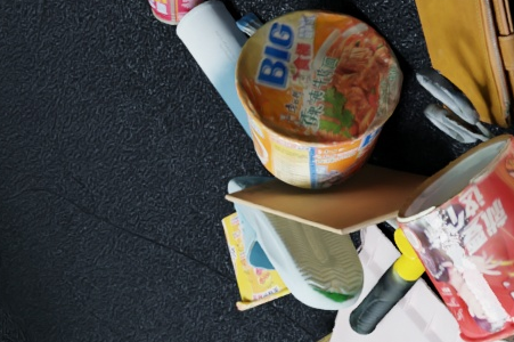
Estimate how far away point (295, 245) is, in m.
1.036
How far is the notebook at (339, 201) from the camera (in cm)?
100.7
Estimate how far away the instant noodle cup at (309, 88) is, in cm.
98.8
